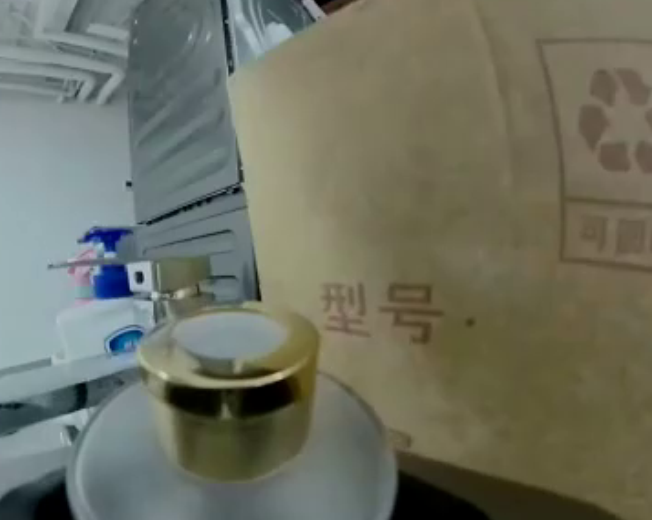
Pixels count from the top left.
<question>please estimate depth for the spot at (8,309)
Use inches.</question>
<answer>41.0in</answer>
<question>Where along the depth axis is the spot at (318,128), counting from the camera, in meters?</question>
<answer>0.125m</answer>
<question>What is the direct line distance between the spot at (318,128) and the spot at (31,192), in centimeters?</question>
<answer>237.6cm</answer>
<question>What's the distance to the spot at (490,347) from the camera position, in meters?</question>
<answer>0.102m</answer>
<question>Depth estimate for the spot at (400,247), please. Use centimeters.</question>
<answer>11.7cm</answer>
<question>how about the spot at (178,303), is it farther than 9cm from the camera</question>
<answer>Yes</answer>
